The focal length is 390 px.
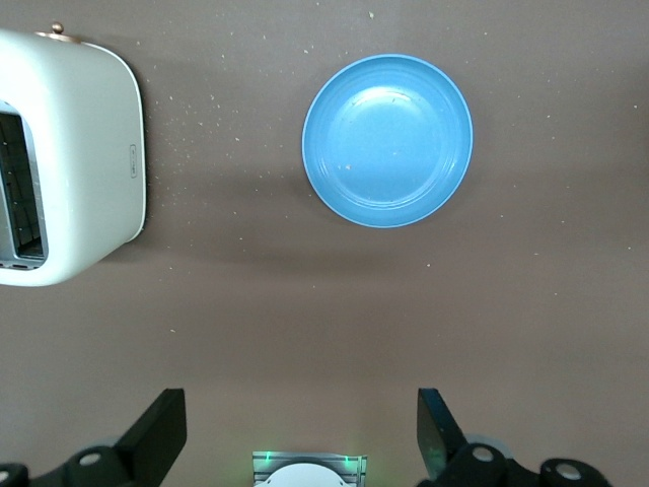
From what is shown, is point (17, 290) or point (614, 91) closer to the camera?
point (614, 91)

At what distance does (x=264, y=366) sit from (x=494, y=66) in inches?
20.10

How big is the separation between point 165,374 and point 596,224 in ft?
2.160

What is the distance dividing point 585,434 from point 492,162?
1.660 ft

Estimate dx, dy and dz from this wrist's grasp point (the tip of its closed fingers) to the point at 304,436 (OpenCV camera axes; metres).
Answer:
(-0.029, 0.255, 0.491)

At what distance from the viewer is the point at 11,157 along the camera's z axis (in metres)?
0.339

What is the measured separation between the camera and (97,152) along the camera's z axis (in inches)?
14.56

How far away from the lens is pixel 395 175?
1.599 feet

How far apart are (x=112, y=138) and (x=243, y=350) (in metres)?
0.342

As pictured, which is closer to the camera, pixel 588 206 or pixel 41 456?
pixel 588 206

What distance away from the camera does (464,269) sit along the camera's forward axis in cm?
54.3

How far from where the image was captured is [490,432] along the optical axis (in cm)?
65.3

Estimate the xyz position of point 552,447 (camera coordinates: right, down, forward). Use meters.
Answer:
(0.383, 0.342, 0.665)

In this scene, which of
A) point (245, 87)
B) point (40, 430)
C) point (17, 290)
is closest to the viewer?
point (245, 87)

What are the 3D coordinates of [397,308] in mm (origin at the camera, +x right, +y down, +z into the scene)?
(99, 88, 565)

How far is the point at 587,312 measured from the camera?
569 mm

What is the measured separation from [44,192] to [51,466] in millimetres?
597

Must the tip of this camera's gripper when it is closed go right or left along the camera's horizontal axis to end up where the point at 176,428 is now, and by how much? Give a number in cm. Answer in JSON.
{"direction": "left", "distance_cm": 4.5}

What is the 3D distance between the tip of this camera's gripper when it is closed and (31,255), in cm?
34.1

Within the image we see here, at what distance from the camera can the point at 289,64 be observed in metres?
0.448

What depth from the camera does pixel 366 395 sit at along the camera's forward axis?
622 millimetres

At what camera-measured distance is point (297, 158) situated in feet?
1.598

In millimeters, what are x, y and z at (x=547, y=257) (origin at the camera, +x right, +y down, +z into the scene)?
(302, 13, 537)

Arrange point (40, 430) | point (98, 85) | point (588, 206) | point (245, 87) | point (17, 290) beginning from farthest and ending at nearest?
point (40, 430) → point (17, 290) → point (588, 206) → point (245, 87) → point (98, 85)

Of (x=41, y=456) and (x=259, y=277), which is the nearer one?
(x=259, y=277)

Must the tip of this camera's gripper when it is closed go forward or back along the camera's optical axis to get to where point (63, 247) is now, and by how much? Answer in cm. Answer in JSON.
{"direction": "forward", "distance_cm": 19.1}

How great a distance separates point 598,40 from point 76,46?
0.553 metres
